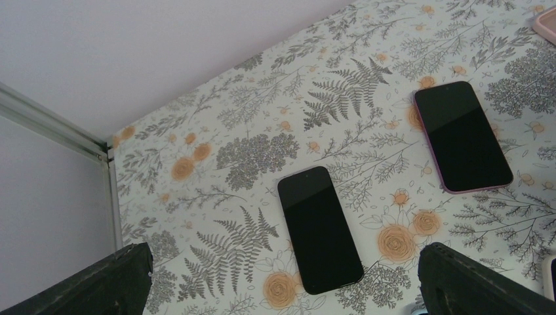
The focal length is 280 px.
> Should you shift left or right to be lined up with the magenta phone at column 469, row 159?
right
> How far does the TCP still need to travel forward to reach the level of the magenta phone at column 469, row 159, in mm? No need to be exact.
229
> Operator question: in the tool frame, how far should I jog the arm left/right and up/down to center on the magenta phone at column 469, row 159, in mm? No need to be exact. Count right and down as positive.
[219, 70]
